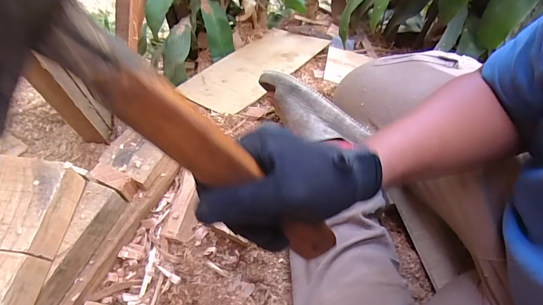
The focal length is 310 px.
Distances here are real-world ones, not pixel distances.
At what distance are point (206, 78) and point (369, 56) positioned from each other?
44.9 cm

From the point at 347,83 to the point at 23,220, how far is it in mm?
569

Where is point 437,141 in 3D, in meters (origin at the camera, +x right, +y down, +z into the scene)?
(0.161, -0.011, 0.304)

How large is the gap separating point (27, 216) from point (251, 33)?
76.0 cm

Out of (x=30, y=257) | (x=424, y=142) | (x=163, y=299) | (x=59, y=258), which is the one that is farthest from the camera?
(x=163, y=299)

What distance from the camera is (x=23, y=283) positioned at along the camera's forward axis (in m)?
0.35

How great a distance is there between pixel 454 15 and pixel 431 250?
0.51 metres

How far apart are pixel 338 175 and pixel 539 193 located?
0.21 metres

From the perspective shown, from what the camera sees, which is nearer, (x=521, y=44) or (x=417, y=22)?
(x=521, y=44)

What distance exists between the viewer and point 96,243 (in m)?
0.46

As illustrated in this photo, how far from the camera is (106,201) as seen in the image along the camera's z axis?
451mm

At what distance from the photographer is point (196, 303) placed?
0.46 m

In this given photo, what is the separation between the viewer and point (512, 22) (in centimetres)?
64.9

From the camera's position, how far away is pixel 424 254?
19.81 inches

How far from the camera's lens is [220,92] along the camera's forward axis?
2.523 ft

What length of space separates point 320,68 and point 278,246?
2.136ft

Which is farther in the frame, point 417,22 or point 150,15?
point 417,22

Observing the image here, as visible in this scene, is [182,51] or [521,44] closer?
[521,44]

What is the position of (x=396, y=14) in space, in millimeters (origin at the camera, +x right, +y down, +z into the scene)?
(369, -408, 925)

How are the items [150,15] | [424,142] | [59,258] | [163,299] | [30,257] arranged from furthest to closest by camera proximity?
[150,15], [163,299], [59,258], [30,257], [424,142]

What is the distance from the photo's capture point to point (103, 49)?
15.6cm

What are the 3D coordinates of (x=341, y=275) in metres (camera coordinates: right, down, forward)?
(0.089, 0.154, 0.394)

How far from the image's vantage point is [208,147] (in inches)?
8.04
